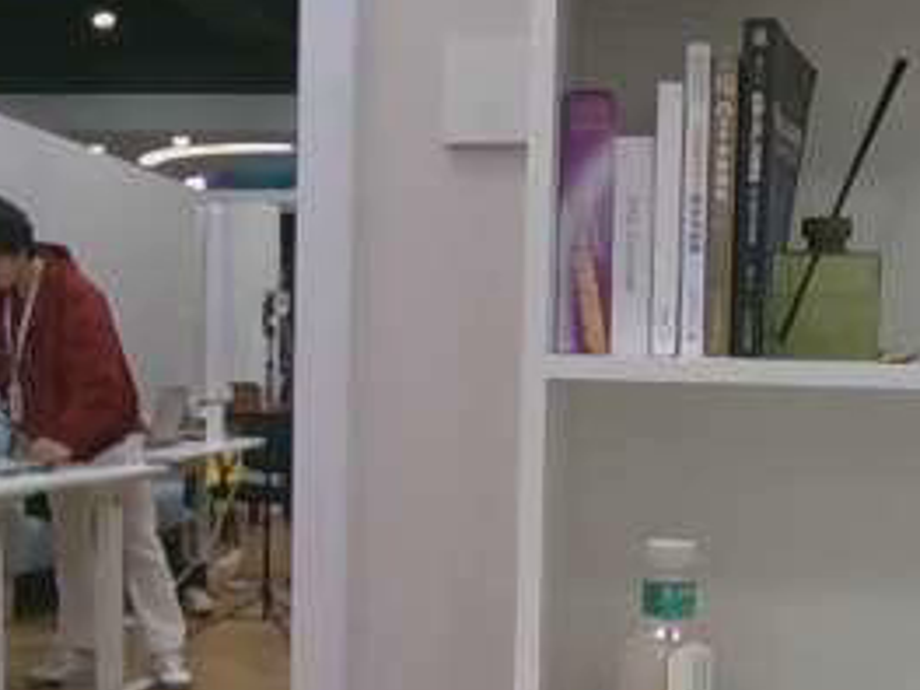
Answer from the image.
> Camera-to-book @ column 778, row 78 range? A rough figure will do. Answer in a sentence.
The camera's distance to the book @ column 778, row 78 comes out to 106 cm.
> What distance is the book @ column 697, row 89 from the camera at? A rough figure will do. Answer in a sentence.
In camera coordinates, the book @ column 697, row 89 has a depth of 105 cm.
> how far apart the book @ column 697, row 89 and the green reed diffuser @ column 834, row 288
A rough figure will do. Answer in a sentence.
Taking depth into account, the book @ column 697, row 89 and the green reed diffuser @ column 834, row 288 are 19 cm apart.
